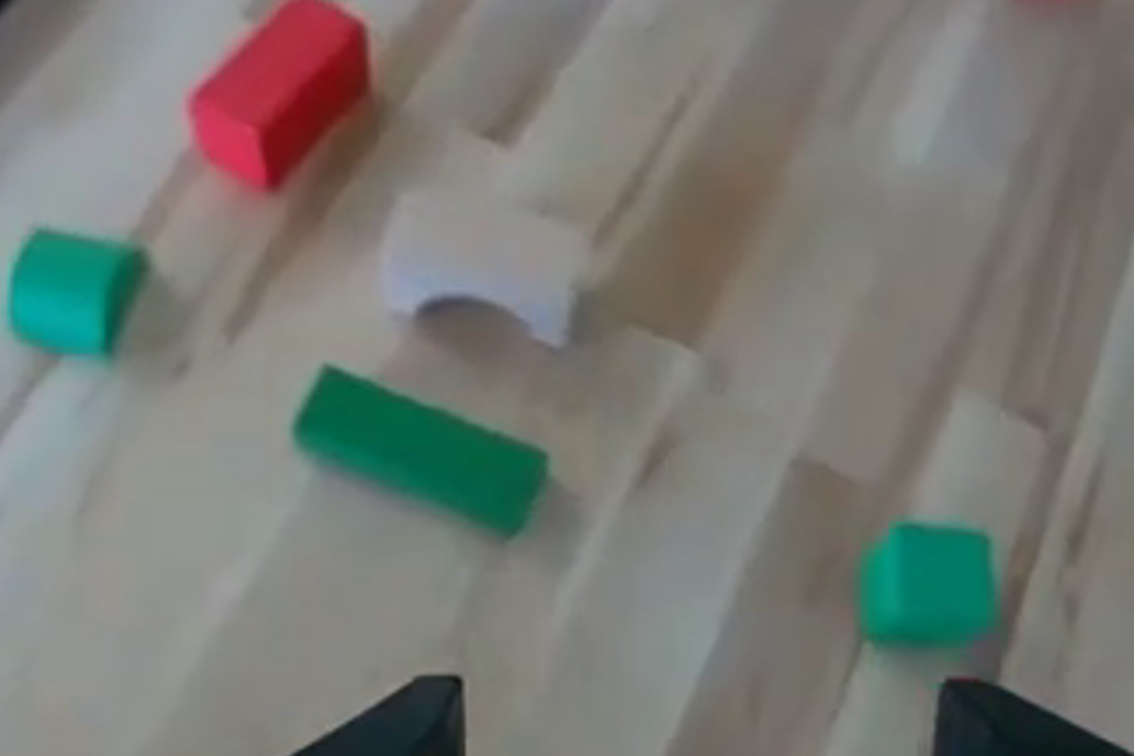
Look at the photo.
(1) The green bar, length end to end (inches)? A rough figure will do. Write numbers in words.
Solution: three inches
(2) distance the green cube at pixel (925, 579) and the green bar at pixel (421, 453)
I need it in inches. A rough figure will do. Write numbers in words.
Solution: six inches
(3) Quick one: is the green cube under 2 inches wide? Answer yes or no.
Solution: yes
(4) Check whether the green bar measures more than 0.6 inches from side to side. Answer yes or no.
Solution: yes
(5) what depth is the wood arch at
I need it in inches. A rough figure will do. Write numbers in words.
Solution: fourteen inches
